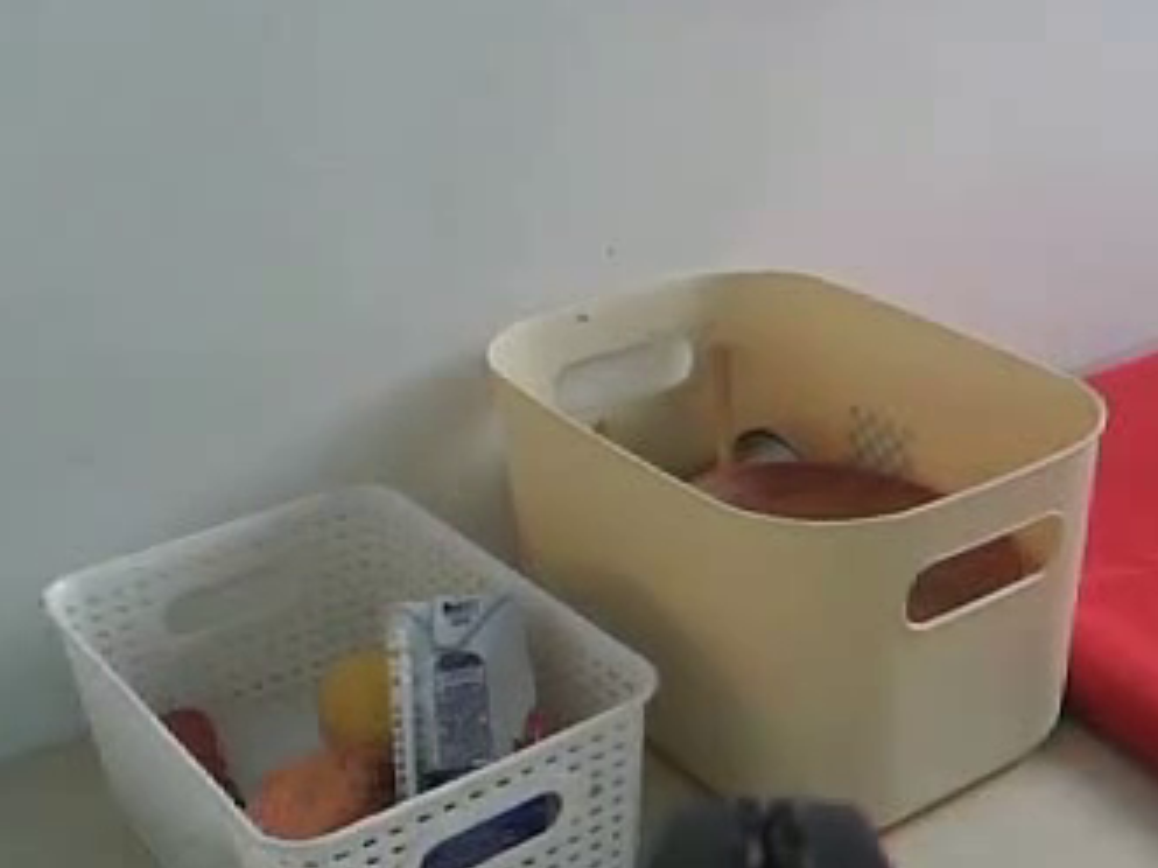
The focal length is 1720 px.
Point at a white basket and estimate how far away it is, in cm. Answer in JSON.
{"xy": [225, 617], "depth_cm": 70.3}
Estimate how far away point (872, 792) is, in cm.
63.2
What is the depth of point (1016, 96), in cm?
85.4
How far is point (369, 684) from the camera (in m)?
0.652
